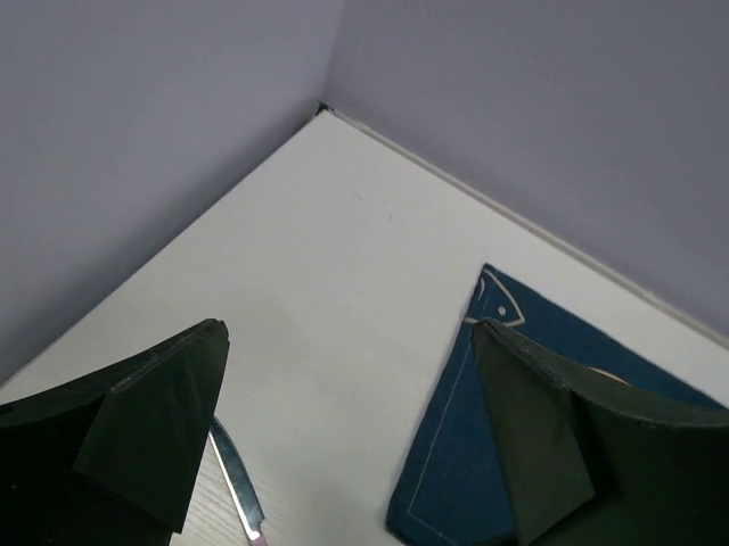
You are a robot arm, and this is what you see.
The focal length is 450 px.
State whether the knife appears left or right of the gripper.
A: right B: left
B: left

